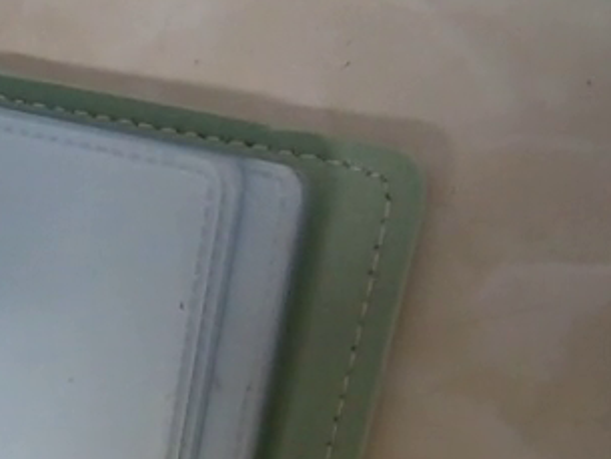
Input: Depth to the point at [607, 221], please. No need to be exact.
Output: Depth: 4in.
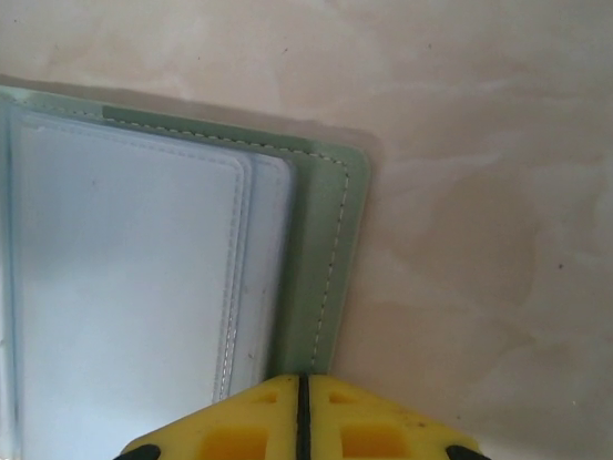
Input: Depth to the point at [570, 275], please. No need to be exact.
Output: Depth: 3in.
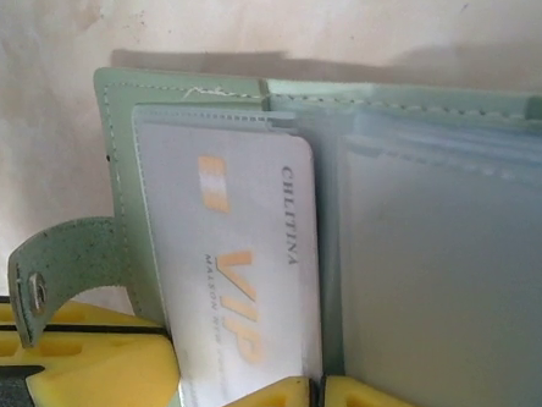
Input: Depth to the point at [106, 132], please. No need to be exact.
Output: Depth: 5in.
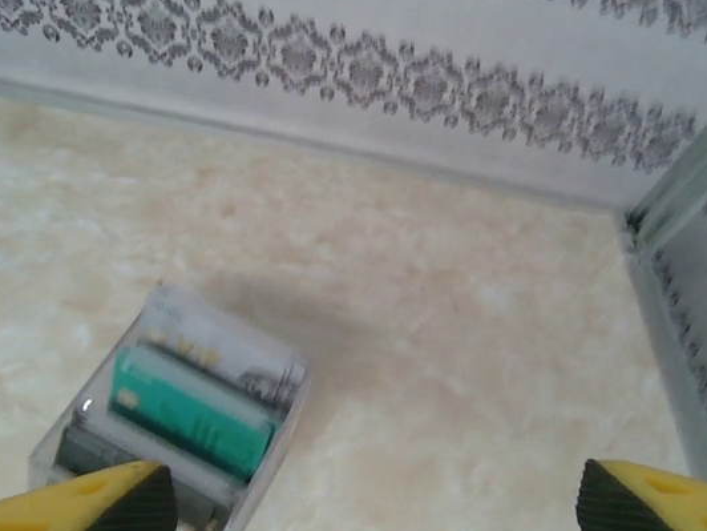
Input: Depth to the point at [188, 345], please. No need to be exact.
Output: Depth: 11in.
